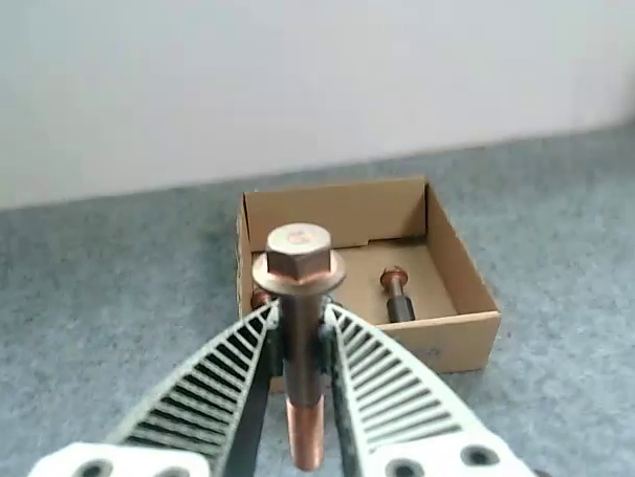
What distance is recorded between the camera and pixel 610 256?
0.391m

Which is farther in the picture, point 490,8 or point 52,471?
point 490,8

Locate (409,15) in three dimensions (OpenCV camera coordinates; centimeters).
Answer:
(8.5, -20.7, 44.2)

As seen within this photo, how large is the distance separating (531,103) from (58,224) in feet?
1.665

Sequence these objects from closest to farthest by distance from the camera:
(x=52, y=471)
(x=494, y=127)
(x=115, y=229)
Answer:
(x=52, y=471) < (x=115, y=229) < (x=494, y=127)

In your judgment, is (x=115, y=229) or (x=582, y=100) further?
(x=582, y=100)

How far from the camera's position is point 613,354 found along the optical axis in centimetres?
31.5

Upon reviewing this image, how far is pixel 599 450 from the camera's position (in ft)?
0.867

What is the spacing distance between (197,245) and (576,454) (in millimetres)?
311

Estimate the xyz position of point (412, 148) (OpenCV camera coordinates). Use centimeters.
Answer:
(10.6, -10.1, 52.8)

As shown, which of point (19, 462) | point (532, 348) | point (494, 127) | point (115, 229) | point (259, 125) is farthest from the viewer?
point (494, 127)

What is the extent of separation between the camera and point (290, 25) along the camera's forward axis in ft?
1.390

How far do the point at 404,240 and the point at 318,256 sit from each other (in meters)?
0.313

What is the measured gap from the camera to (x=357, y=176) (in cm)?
49.6

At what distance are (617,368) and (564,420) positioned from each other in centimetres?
6.1

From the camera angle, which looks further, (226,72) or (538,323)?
(226,72)

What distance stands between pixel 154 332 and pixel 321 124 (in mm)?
266

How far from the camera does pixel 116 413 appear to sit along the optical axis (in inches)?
11.31

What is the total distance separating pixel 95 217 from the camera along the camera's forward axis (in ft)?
1.464

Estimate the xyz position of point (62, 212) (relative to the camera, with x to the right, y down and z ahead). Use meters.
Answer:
(-0.243, -0.025, 0.453)

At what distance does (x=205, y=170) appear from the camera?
0.487 m

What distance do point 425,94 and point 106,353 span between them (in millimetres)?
385

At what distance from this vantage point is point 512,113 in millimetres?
534
